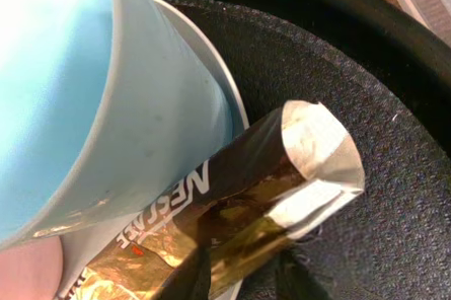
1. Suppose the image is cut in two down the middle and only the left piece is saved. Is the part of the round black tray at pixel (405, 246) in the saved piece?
no
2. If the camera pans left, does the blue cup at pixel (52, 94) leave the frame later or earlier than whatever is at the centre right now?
later
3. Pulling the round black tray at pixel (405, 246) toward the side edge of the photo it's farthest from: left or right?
left
